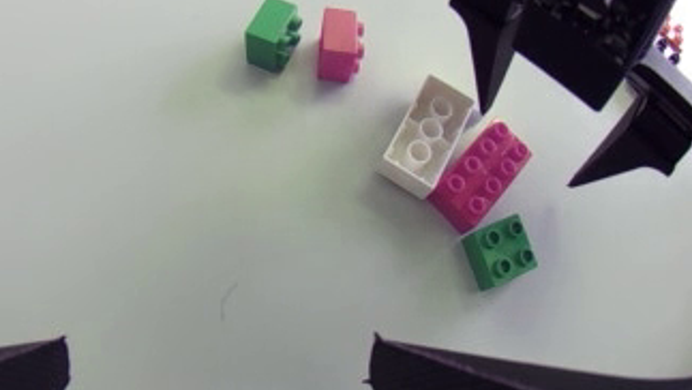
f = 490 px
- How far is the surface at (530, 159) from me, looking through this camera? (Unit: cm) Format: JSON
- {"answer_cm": 29.4}
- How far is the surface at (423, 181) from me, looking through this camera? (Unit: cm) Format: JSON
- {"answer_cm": 25.3}
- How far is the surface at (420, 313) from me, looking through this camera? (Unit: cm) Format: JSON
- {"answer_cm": 25.3}
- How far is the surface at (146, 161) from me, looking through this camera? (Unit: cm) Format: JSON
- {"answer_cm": 25.4}
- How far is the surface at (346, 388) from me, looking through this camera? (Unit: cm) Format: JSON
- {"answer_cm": 23.5}
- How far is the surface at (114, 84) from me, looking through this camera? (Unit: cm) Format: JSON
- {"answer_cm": 26.6}
